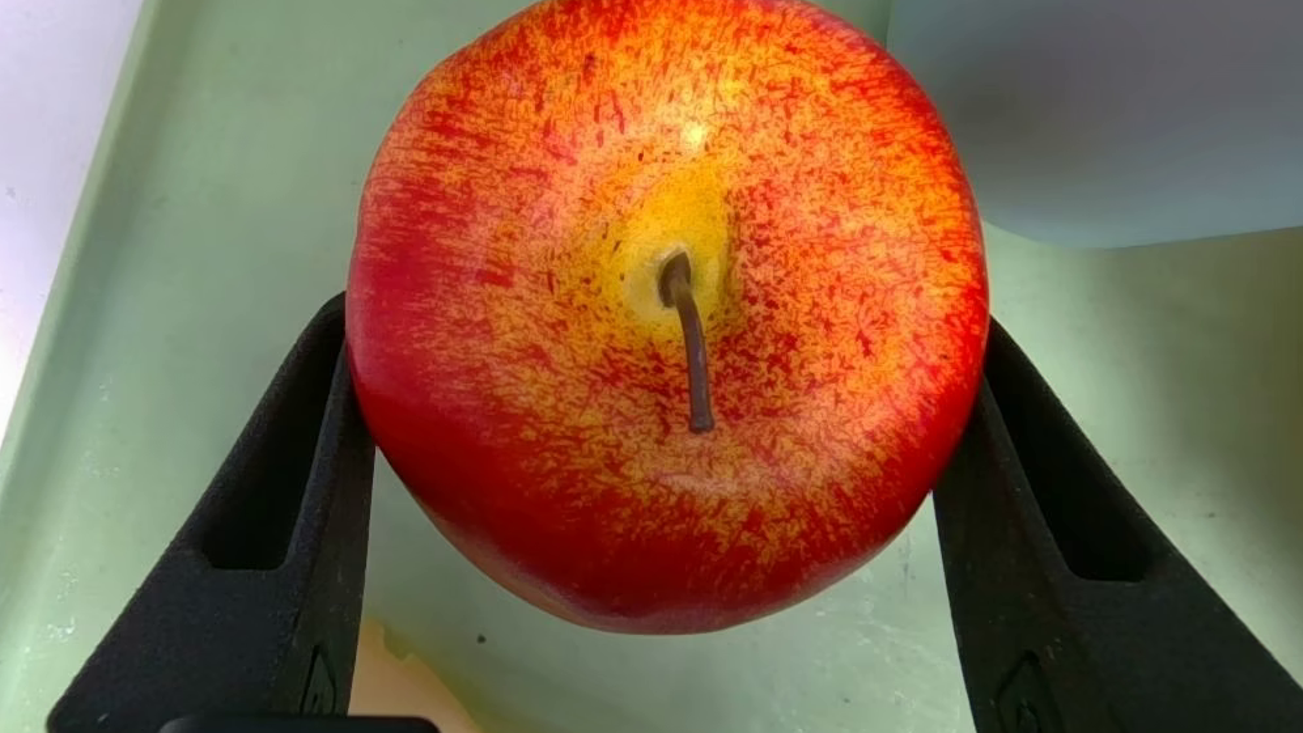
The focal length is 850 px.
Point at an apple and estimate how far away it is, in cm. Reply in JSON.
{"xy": [667, 297], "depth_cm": 8.1}
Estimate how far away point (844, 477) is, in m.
0.08
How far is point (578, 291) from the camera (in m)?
0.08
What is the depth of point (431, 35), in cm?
15.6
